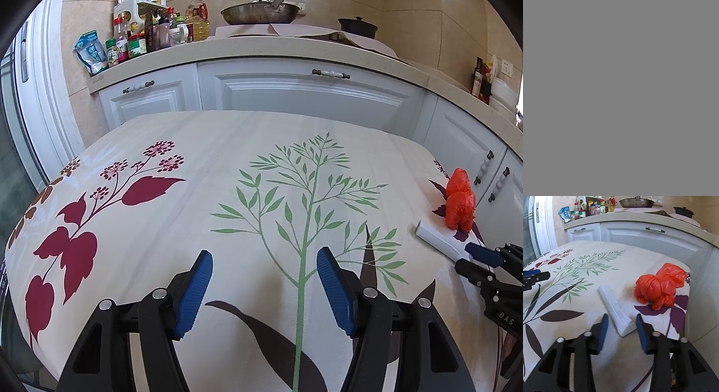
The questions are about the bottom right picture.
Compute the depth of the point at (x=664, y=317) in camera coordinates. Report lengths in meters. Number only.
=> 0.125
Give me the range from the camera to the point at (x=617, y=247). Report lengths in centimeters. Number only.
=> 36.3
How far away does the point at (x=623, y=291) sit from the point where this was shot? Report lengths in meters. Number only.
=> 0.168
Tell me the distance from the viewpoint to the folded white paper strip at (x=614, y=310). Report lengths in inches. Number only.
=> 5.3
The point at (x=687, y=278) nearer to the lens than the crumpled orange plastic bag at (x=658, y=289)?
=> No
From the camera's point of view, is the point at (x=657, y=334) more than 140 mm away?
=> No
